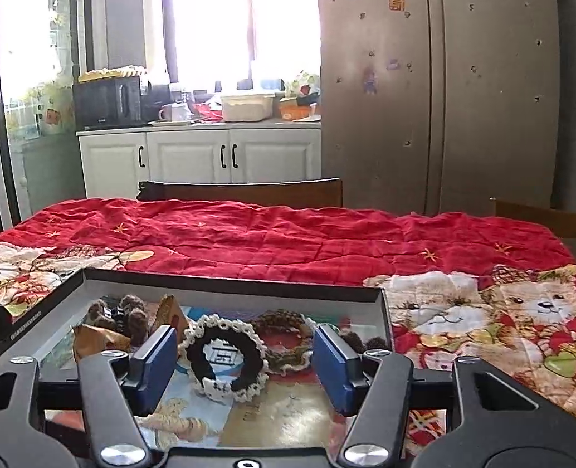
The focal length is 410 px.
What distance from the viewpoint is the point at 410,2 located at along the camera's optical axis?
123.1 centimetres

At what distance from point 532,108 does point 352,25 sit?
2.338ft

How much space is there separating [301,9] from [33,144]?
1627 millimetres

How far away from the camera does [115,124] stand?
201.4cm

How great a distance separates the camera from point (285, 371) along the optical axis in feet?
1.019

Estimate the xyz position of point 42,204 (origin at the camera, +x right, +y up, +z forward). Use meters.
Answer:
(-1.336, 0.162, 1.988)

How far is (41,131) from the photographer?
1.928 m

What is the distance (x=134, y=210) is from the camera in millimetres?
698

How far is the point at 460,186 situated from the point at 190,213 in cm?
107.8

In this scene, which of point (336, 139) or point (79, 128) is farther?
point (79, 128)

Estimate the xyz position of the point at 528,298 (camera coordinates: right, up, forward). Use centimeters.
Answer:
(27.4, -7.2, 41.0)

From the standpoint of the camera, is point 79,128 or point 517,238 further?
point 79,128

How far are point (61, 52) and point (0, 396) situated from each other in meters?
2.545

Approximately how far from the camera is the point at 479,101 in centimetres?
130.2

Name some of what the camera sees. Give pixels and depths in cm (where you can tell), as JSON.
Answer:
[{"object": "black-and-white lace scrunchie", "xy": [196, 356]}, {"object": "brown scrunchie", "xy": [282, 328], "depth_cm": 35.9}, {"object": "shallow dark-rimmed tray", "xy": [232, 286], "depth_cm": 39.7}, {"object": "fridge", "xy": [433, 49], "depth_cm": 127.4}]

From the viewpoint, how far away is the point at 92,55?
2.190 meters

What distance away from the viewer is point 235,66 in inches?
87.56

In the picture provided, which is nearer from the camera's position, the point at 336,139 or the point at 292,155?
the point at 336,139
